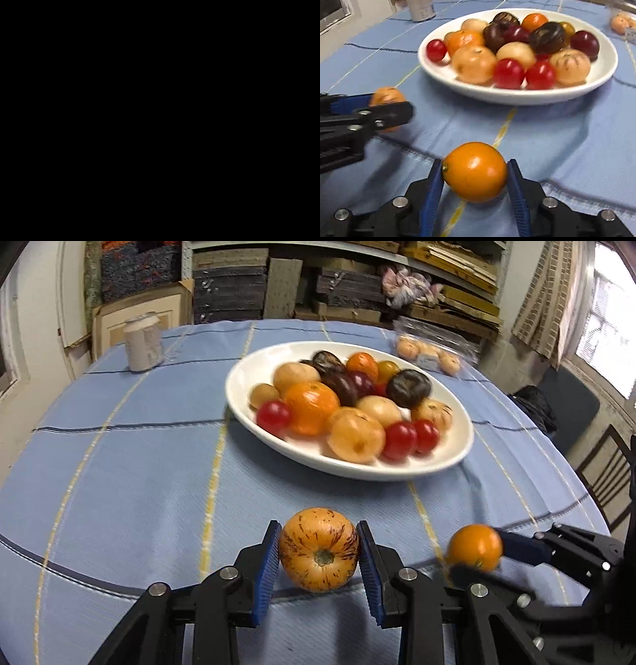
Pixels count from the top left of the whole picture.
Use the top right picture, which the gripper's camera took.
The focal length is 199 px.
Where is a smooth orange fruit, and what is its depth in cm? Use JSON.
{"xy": [475, 171], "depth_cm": 10.6}
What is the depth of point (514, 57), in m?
0.20
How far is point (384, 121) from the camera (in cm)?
12.9
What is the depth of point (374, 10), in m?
1.20
